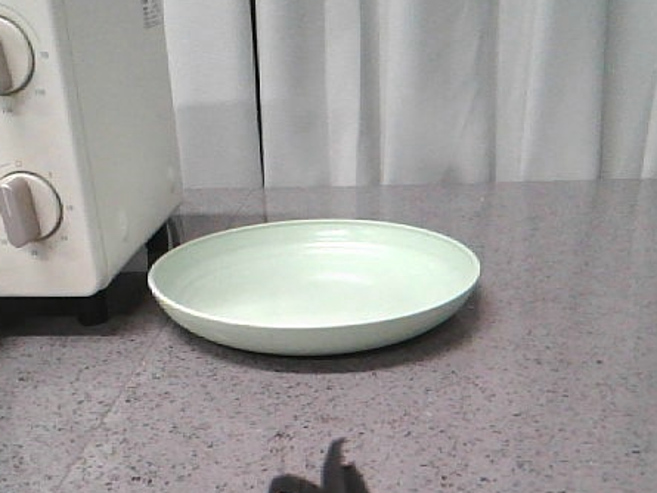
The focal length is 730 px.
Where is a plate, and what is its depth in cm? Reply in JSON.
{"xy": [310, 287], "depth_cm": 47.2}
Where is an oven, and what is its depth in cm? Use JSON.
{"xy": [8, 136], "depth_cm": 36.8}
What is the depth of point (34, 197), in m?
0.38
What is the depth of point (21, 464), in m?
0.30
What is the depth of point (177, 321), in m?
0.39
